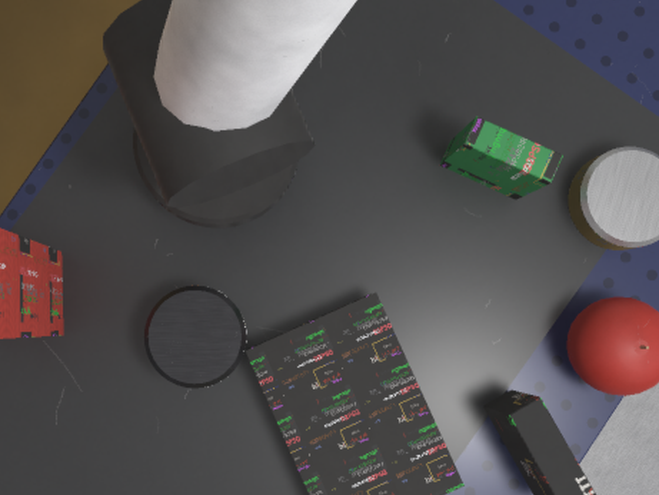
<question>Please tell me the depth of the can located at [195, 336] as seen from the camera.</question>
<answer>65.9 cm</answer>
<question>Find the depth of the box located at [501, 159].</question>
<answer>64.6 cm</answer>
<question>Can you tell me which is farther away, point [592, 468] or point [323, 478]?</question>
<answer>point [592, 468]</answer>
